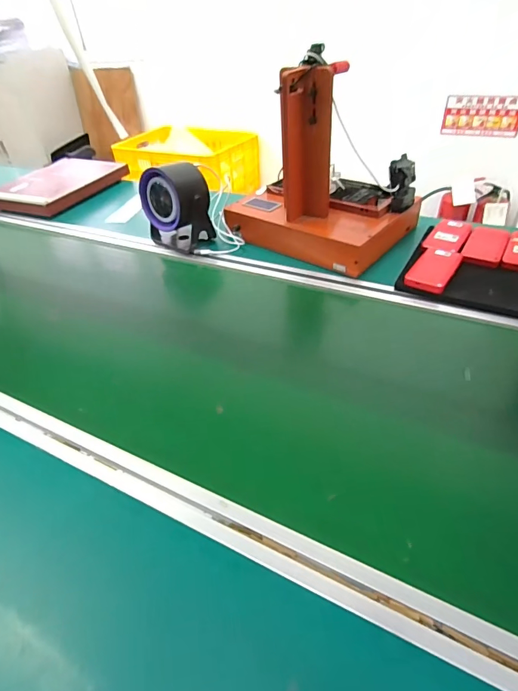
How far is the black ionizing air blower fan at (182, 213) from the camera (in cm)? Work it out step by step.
Opposite edges: (170, 164), (186, 253)
True size: about 18.8 cm
Apparent size = sqrt((186 - 170)^2 + (253 - 164)^2) = 90 px
Focal length: about 400 px
Depth = focal length * true size / apparent size = 400 * 18.8 / 90 = 83.6 cm
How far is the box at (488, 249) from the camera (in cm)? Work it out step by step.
Opposite edges: (466, 241), (505, 250)
True size: about 7.3 cm
Apparent size = sqrt((505 - 466)^2 + (250 - 241)^2) = 40 px
Depth = focal length * true size / apparent size = 400 * 7.3 / 40 = 73.0 cm
